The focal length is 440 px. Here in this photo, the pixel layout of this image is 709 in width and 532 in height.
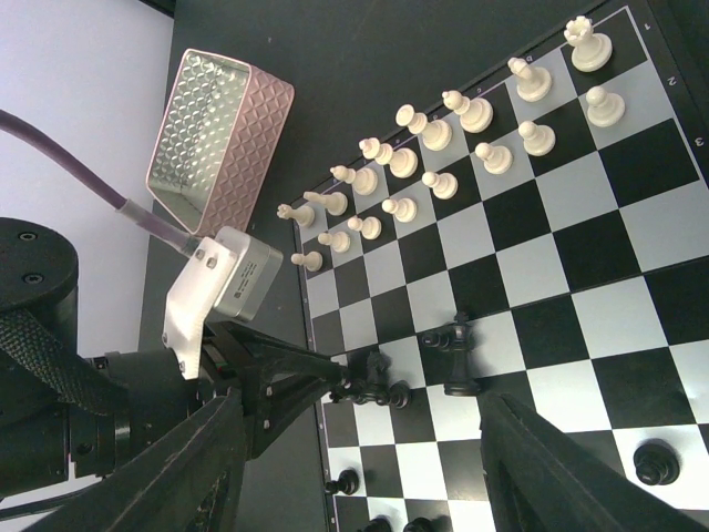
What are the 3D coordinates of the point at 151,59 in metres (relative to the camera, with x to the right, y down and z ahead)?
(-0.336, -0.352, 0.726)

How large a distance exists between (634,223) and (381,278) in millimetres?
150

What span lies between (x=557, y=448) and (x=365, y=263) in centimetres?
24.6

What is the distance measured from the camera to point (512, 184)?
238 millimetres

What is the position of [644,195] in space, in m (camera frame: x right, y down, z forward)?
(0.133, -0.032, 0.194)

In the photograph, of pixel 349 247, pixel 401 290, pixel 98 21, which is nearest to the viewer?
pixel 401 290

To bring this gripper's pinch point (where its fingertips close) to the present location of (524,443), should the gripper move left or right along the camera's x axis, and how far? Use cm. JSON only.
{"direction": "right", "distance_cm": 2.6}

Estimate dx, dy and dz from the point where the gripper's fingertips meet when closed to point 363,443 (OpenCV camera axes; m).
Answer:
(0.007, 0.085, 0.195)

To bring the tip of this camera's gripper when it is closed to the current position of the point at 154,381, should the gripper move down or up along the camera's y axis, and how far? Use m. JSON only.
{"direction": "down", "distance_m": 0.024}

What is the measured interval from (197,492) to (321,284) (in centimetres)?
26.9

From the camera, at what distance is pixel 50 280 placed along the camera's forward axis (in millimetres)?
151

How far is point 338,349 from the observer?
1.038 feet

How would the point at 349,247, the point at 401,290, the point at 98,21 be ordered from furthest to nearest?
the point at 98,21, the point at 349,247, the point at 401,290

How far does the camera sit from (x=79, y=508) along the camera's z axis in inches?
2.05

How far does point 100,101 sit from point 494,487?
0.778 m

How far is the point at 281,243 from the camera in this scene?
1.332ft

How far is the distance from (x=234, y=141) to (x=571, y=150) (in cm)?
29.1

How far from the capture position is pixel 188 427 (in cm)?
7.3

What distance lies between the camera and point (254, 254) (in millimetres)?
216

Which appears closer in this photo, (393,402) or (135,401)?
(135,401)

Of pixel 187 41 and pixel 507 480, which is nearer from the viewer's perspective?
pixel 507 480

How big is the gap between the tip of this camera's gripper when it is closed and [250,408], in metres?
0.145

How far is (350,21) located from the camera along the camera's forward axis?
37.6 centimetres

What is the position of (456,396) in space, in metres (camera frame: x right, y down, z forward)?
(0.057, 0.068, 0.229)

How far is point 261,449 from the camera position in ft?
0.804

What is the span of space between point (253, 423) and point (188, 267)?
9.1 centimetres

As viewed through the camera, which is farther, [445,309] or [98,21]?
[98,21]
